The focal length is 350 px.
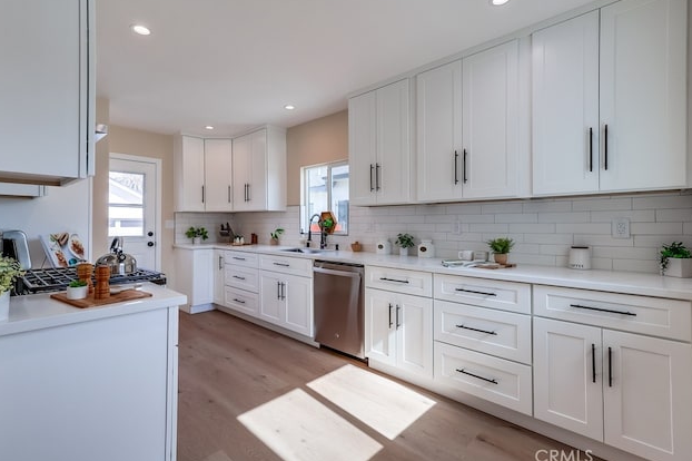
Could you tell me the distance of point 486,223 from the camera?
277cm

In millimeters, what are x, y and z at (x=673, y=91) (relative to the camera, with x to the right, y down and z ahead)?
(1682, -711, 1800)

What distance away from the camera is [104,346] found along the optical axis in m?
1.27

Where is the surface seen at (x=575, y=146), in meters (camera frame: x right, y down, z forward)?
(1.37, -0.50, 2.09)

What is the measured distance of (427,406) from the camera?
228cm

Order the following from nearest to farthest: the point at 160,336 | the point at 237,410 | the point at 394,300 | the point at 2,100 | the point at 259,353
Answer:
the point at 2,100 → the point at 160,336 → the point at 237,410 → the point at 394,300 → the point at 259,353

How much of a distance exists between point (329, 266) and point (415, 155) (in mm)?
1213

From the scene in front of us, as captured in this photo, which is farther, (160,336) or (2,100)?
(160,336)

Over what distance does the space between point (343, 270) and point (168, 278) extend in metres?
3.18

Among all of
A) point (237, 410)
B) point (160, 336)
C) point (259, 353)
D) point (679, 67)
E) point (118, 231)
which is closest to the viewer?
point (160, 336)

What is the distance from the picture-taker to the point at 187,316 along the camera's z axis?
4.41 metres

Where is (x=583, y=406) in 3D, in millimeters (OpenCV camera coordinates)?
(1225, 910, 1809)

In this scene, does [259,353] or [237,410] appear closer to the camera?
[237,410]

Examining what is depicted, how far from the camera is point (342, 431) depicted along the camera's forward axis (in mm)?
2019

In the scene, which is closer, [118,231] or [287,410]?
[287,410]

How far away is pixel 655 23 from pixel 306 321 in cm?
320

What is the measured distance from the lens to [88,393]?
1.24 metres

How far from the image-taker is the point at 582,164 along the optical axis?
2065 millimetres

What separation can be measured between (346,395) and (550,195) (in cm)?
189

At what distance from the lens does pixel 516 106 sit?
7.56 feet

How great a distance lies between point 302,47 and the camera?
8.11 feet

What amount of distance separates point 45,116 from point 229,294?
11.4 feet

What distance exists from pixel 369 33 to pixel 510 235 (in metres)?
1.75
